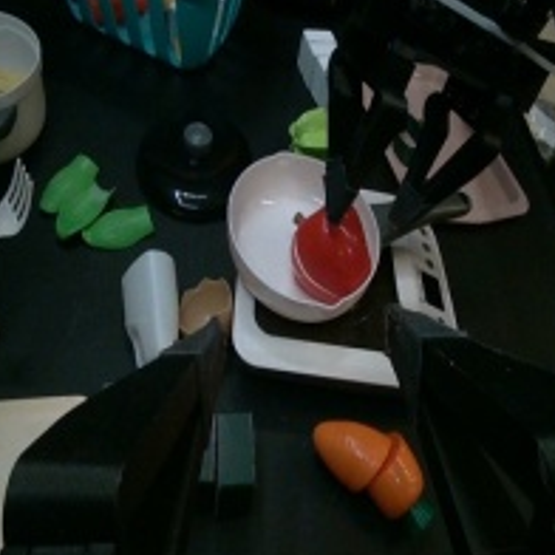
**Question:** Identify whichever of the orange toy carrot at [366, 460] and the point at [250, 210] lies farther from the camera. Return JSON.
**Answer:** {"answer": "point at [250, 210]"}

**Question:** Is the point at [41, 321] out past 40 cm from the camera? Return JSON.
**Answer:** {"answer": false}

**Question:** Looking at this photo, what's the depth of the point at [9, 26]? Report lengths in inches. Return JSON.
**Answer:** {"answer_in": 15.7}

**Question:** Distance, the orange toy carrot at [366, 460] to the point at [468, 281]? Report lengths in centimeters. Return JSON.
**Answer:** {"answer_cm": 20.2}

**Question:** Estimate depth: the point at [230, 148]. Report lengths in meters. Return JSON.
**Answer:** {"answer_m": 0.420}

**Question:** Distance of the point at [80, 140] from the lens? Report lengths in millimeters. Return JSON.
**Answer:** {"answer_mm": 412}

